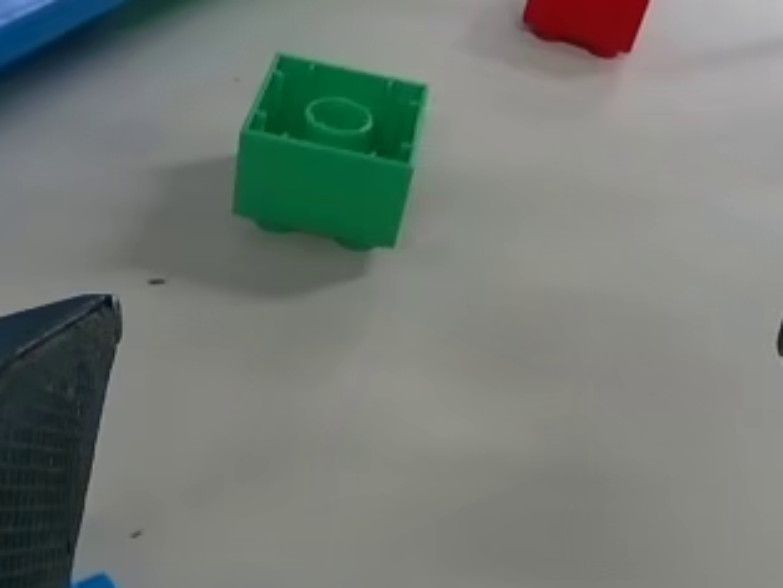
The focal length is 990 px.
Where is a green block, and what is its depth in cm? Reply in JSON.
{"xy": [325, 163], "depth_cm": 18.5}
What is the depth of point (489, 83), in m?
0.258
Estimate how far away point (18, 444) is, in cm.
7.6
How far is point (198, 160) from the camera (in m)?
0.211
